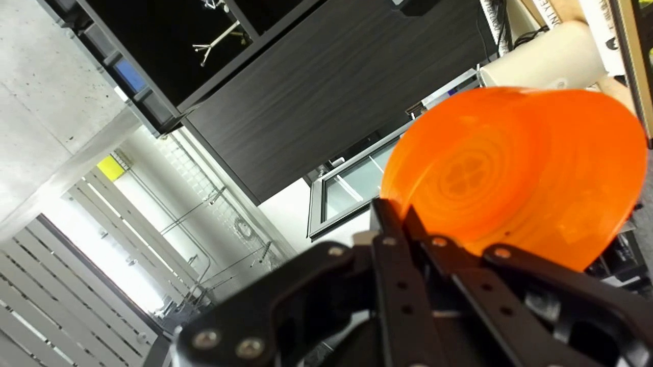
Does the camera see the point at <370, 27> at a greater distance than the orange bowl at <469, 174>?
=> yes
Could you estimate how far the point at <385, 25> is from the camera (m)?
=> 1.029 meters
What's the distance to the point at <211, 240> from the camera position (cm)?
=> 460.7 centimeters
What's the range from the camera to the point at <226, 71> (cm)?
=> 116.7 centimeters
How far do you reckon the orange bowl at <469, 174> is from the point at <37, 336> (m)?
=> 3.548 meters
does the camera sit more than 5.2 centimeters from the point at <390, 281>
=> yes
